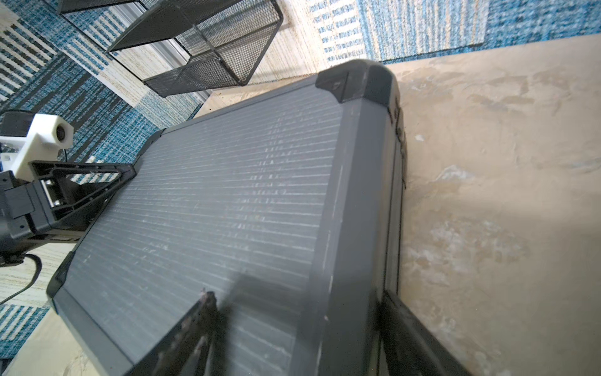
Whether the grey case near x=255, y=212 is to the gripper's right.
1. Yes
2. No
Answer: 2
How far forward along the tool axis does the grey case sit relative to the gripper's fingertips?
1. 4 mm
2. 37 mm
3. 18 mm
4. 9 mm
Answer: 2
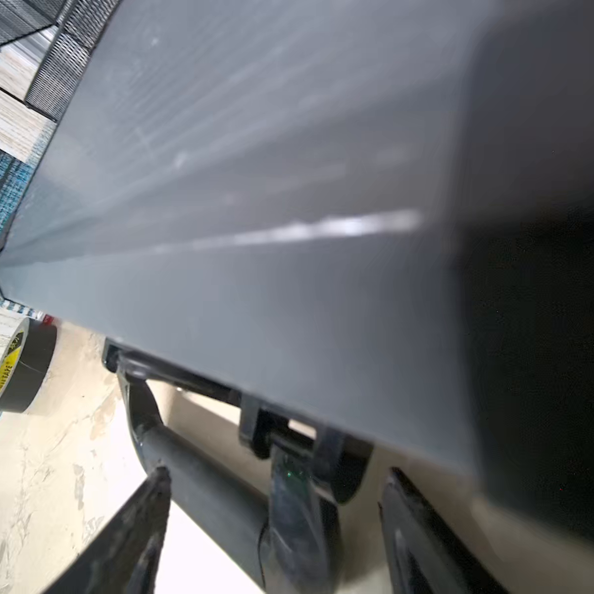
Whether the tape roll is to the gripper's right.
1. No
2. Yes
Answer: 1
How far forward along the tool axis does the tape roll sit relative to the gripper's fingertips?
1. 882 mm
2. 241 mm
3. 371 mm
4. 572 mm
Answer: 2
